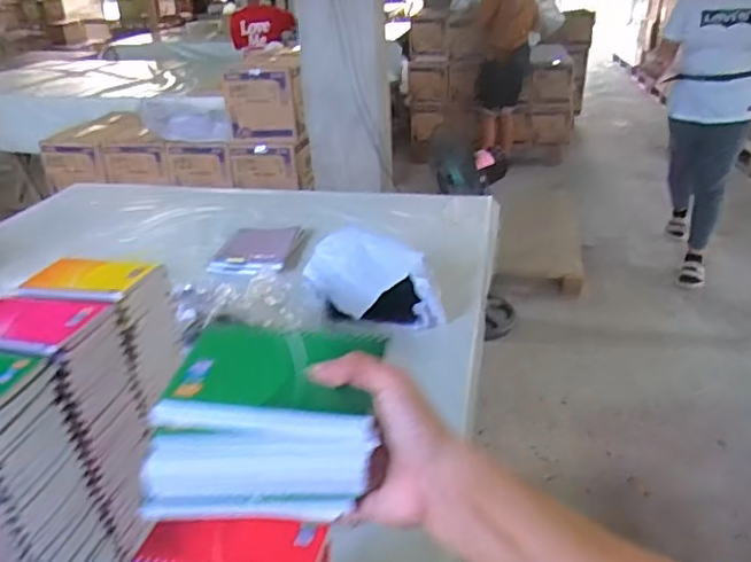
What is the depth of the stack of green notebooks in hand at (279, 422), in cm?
41.4
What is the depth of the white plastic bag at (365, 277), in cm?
113.4
